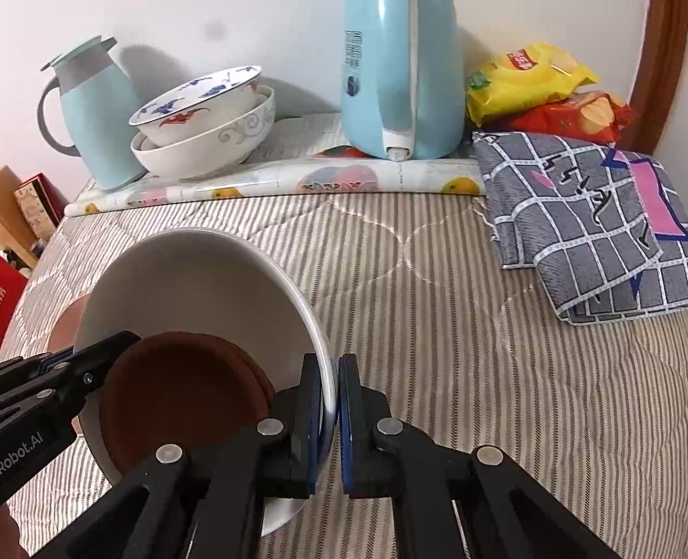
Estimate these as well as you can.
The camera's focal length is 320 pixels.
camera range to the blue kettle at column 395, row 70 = 204 mm
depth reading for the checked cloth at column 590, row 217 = 225 mm
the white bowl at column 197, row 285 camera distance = 136 mm
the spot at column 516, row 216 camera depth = 225 mm
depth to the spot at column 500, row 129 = 332 mm
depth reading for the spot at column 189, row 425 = 109 mm
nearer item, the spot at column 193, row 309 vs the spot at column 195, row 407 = the spot at column 195, row 407
